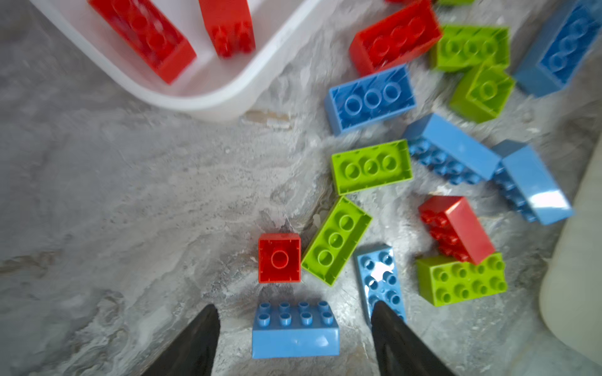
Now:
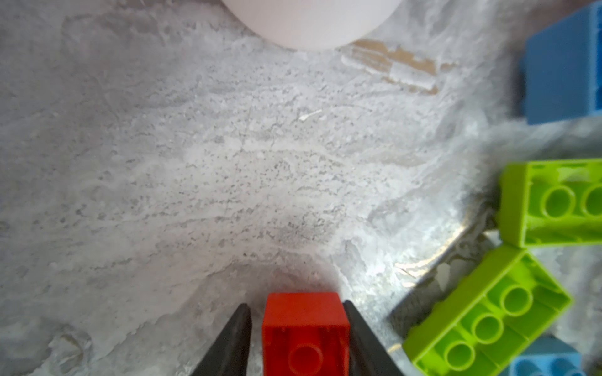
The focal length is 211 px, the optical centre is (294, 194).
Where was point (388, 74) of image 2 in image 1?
[266, 124]
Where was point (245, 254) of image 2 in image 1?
[207, 228]
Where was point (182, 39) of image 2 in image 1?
[161, 124]
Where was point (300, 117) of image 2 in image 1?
[226, 152]
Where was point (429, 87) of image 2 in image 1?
[287, 127]
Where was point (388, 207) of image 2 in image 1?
[279, 189]
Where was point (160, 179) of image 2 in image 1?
[156, 195]
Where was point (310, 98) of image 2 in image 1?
[229, 142]
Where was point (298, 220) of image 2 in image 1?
[233, 204]
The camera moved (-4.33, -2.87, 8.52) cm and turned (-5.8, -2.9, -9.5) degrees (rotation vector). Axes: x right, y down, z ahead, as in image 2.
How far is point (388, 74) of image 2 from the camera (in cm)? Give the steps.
In image 1: (266, 124)
Lens distortion: small, but non-square pixels can throw off triangulation
Estimated depth ~ 8.8 cm
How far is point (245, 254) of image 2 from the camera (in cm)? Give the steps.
In image 1: (207, 228)
Lens distortion: small
With the camera's turn undone = (207, 228) rotated by (5.8, 2.9, 9.5) degrees = (217, 193)
Parallax in y = 193 - 254 = -61 px
Pixels from centre = 193 - 194 = -1 px
Depth = (focal length * move down - pixels from centre * move ahead) / parallax = (211 * (-2.87) - (-1) * 8.52) / (-61) = (-605.57 - (-8.52)) / (-61) = -597.05 / (-61) = 9.8 cm
